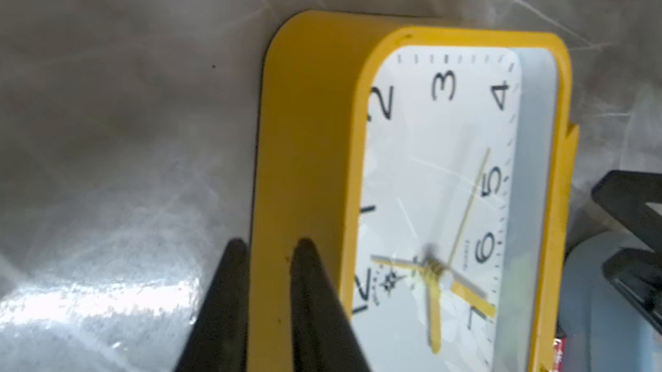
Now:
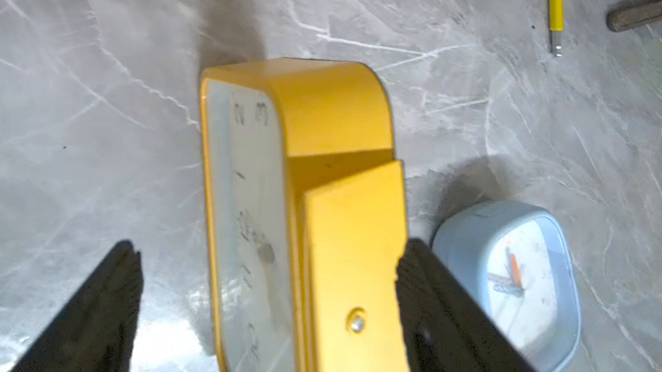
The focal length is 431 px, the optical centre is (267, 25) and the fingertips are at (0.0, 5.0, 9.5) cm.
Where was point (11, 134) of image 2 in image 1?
[147, 29]
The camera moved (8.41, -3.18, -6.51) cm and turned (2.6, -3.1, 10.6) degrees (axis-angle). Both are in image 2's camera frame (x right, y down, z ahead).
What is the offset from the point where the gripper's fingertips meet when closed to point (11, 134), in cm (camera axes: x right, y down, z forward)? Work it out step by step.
In image 1: (147, 29)
Lens distortion: small
Corrected for the turn = (147, 29) rotated by (-2.6, 3.1, -10.6) degrees = (176, 68)
Shift in x = 176 - 11 = 165 px
Pixels from centre = 176 - 267 = -91 px
Depth = (focal length * move right - pixels from centre * move ahead) / shift = (431 * 8.41 - (-91) * (-6.51)) / 165 = (3624.71 - 592.41) / 165 = 3032.3 / 165 = 18.4 cm
Right of the camera ≈ -11.0 cm
Down from the camera ≈ 4.4 cm
From the fingertips = (right, down, depth) - fingertips = (-11.0, 4.4, 18.4) - (0.0, 5.0, 9.5) = (-11.0, -0.6, 8.9) cm
Would closing now pinch that exact spot? no
